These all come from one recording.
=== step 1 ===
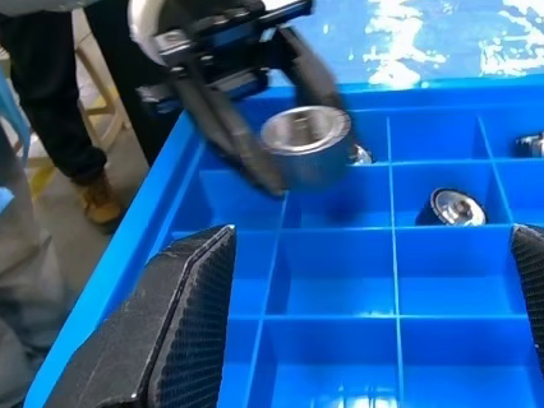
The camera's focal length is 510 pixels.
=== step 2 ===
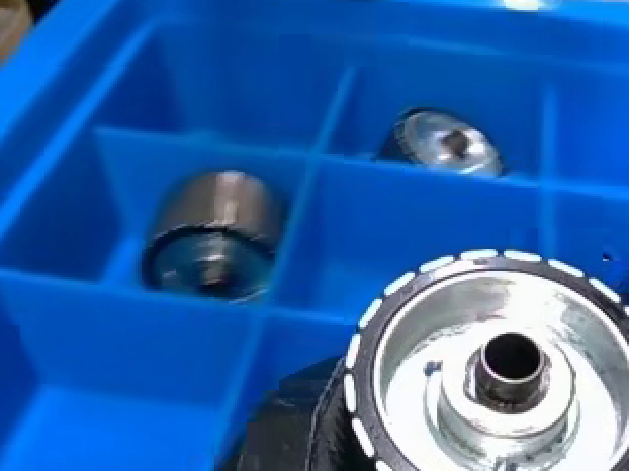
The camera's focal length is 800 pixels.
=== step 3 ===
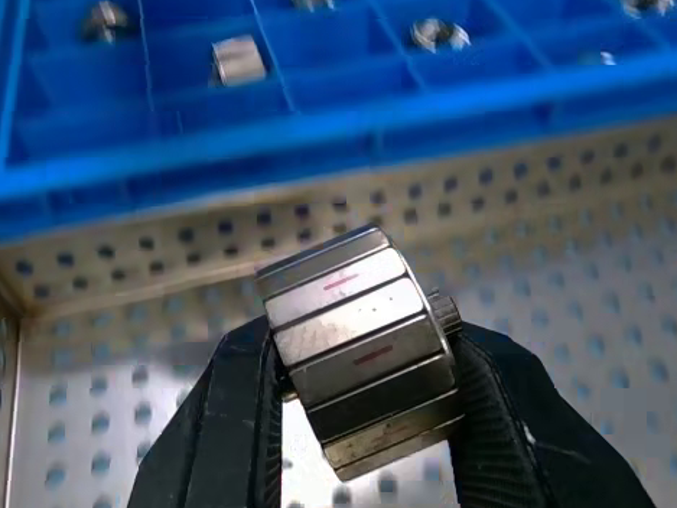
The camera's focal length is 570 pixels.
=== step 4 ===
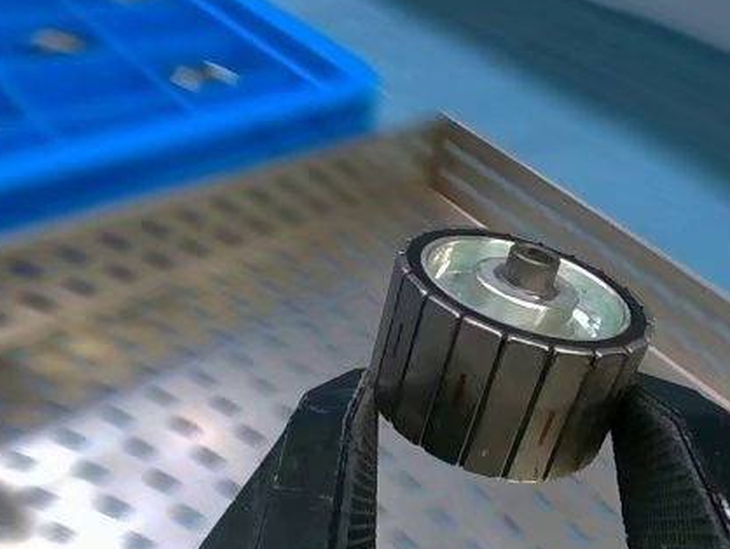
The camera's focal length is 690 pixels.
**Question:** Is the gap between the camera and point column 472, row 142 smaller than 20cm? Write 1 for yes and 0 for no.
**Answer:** 0

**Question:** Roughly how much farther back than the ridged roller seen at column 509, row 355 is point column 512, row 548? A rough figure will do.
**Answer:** 12cm.

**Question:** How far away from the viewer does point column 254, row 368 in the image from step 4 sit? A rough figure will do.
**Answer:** 25cm.

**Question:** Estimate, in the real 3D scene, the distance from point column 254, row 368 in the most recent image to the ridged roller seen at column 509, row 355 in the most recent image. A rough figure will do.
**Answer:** 18cm.

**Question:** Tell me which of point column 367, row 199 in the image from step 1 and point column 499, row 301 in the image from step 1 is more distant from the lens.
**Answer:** Point column 367, row 199 in the image from step 1.

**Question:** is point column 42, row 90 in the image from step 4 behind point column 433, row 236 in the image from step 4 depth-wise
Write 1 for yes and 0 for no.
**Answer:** 1

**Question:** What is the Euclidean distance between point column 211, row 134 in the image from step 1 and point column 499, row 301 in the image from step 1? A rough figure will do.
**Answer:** 15cm.

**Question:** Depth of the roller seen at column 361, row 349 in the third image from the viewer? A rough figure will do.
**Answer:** 8cm.

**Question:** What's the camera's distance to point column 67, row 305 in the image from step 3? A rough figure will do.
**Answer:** 21cm.

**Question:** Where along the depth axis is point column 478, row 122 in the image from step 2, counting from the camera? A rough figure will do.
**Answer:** 21cm.

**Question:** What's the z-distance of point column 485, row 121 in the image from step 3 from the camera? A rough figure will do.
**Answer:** 23cm.

